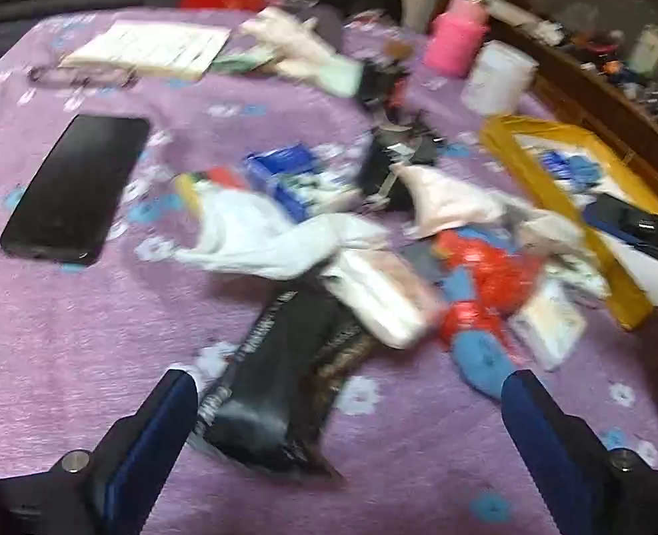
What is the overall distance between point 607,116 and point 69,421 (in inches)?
51.82

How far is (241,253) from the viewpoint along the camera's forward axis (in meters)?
0.230

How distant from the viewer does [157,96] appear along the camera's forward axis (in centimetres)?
37.1

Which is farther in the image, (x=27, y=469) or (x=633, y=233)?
(x=633, y=233)

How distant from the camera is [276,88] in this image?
0.439 m

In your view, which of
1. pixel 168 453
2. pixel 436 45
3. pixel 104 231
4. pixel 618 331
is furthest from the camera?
pixel 436 45

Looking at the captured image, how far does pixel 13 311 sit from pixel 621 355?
1.486 feet

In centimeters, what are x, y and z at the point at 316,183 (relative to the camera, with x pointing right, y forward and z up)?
(-0.9, 29.4, 6.1)

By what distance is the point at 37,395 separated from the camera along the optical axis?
0.528 ft

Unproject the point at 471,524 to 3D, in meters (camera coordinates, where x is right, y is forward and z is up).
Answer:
(0.071, 0.172, -0.133)

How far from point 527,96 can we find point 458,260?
0.569 metres

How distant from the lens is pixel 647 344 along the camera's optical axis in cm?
30.6

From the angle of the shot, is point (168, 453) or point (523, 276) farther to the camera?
point (523, 276)

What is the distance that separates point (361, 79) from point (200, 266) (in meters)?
0.313

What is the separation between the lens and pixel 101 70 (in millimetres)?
381

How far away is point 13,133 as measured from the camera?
0.916ft

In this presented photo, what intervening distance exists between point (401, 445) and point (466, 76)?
0.677m

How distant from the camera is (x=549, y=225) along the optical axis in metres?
0.285

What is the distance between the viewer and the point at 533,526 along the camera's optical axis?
0.174 metres

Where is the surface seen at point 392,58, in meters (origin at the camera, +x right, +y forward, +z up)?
(0.071, 0.423, 0.240)

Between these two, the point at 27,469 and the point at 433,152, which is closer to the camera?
the point at 27,469

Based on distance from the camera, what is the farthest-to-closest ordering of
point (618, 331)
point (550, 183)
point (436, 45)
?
point (436, 45)
point (550, 183)
point (618, 331)

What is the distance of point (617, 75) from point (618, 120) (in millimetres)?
181
